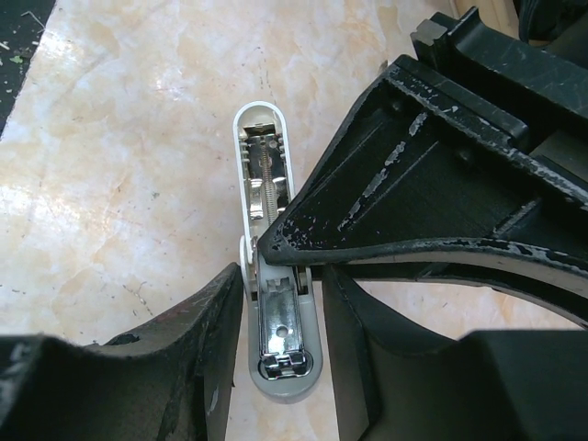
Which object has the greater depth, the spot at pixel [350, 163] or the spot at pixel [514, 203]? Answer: spot at pixel [350, 163]
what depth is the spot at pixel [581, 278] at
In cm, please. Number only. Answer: 7.8
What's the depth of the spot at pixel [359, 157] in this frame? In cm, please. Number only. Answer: 12.8
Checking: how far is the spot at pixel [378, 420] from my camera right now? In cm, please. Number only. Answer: 6.6
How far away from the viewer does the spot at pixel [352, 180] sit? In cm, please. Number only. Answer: 12.8
